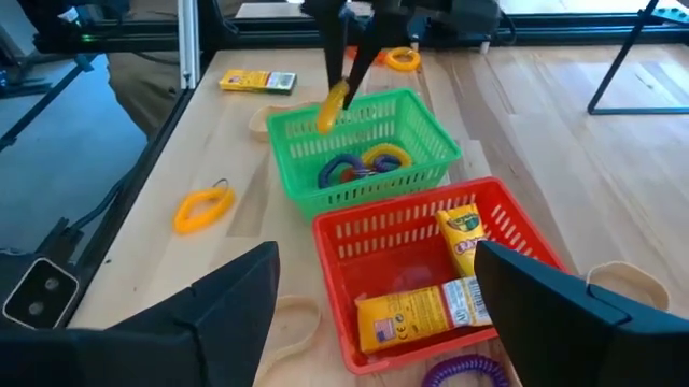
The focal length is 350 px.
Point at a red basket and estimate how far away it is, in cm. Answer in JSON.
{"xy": [383, 254], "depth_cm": 29.5}
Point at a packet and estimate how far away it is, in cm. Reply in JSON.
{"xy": [405, 316], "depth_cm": 23.5}
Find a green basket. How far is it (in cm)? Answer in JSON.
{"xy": [385, 117], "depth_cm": 37.4}
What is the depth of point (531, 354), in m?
0.080
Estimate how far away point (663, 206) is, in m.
0.325
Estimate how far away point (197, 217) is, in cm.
32.0
